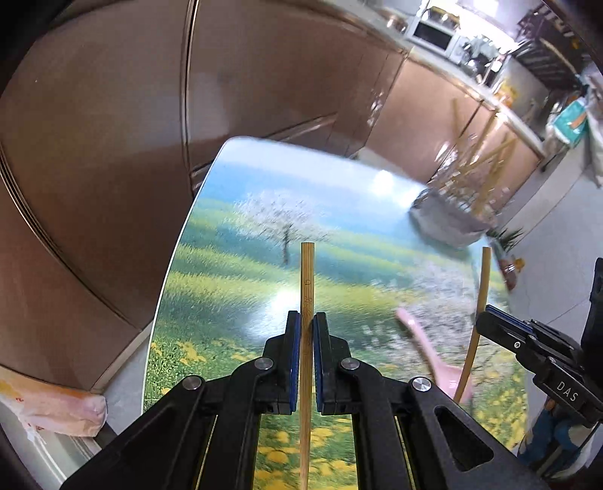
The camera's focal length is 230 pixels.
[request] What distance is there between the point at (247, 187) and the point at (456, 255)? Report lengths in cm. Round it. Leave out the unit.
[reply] 36
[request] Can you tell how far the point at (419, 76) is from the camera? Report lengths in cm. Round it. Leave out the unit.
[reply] 80
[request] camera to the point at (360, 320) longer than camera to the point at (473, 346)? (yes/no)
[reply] yes
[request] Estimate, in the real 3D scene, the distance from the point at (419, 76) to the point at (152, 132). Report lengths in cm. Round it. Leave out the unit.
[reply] 121
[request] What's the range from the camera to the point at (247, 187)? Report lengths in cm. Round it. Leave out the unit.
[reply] 30
